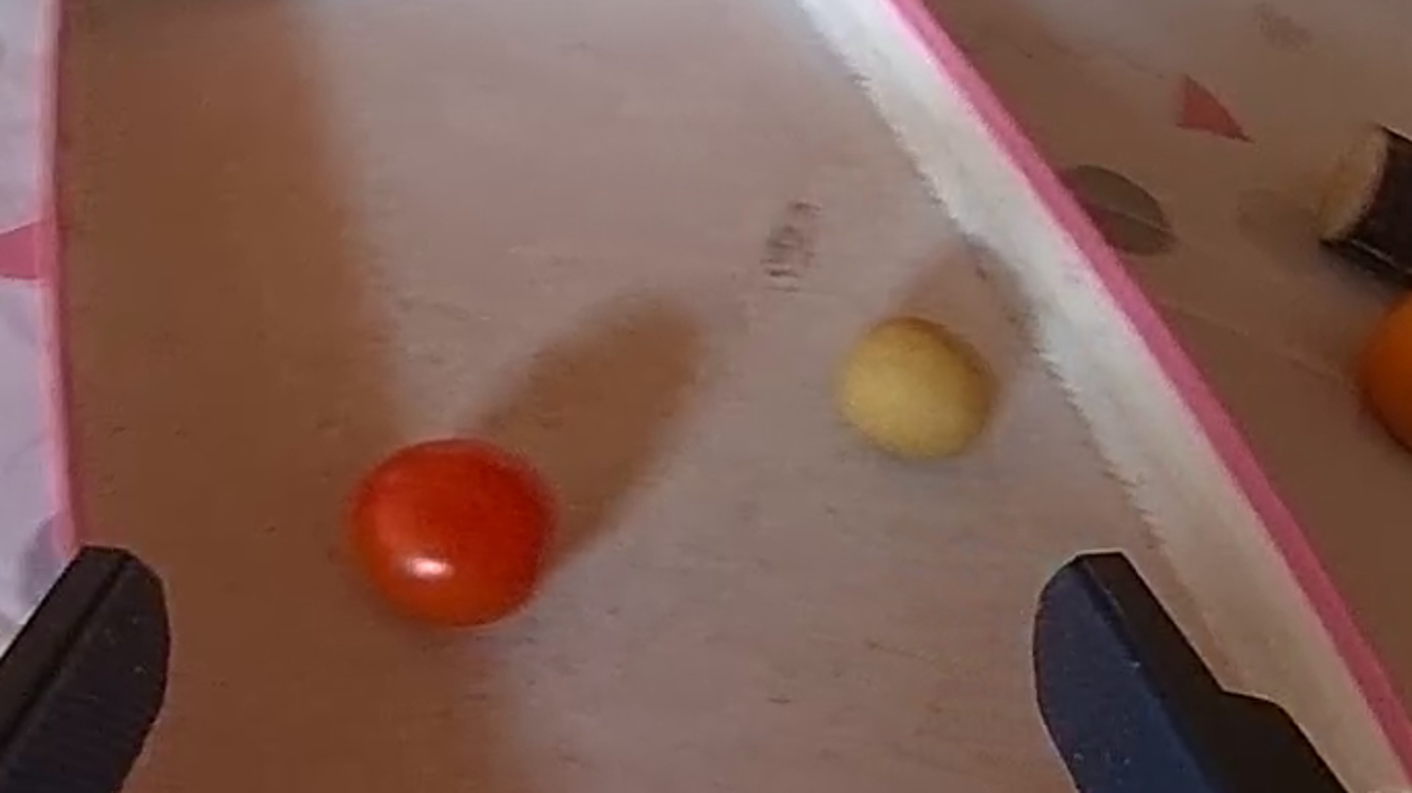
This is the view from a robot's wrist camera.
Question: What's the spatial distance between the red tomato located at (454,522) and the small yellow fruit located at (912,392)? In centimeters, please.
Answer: 8.2 cm

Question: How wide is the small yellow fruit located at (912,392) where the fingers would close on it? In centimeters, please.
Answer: 2.7 cm

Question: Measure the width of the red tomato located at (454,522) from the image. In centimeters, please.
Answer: 3.0 cm

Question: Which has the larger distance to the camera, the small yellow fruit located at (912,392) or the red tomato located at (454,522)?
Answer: The small yellow fruit

